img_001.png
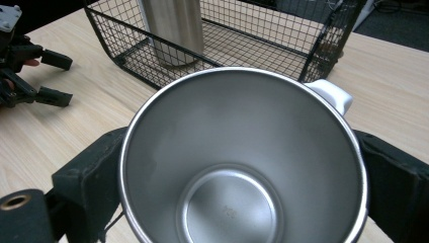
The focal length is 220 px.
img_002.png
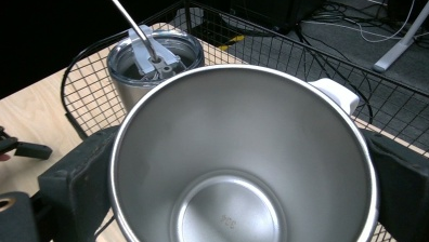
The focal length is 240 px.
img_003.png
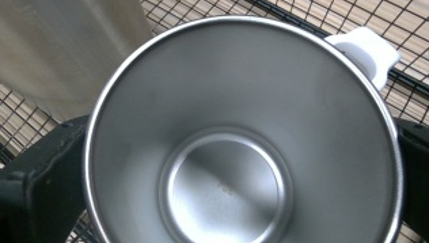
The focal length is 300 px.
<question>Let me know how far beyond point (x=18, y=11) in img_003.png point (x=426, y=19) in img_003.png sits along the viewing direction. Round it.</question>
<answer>around 8 cm</answer>
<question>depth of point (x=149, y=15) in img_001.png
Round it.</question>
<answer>around 30 cm</answer>
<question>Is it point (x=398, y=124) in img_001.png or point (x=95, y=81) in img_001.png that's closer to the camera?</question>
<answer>point (x=398, y=124) in img_001.png</answer>
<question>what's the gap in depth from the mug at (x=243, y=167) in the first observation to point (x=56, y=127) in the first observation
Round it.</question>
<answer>around 20 cm</answer>
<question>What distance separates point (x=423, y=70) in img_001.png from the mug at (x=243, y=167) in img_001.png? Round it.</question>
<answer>around 41 cm</answer>
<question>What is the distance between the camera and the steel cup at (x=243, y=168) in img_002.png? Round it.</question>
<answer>around 12 cm</answer>
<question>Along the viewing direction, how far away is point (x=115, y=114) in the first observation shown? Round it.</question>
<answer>around 32 cm</answer>
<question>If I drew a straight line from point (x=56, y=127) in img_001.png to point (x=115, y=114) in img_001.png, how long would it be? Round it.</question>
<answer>around 8 cm</answer>
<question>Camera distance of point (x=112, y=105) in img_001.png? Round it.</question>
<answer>around 33 cm</answer>
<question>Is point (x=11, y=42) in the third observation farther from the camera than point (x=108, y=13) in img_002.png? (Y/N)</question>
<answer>N</answer>
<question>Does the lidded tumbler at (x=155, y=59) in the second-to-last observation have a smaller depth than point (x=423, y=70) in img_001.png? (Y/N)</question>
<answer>Y</answer>
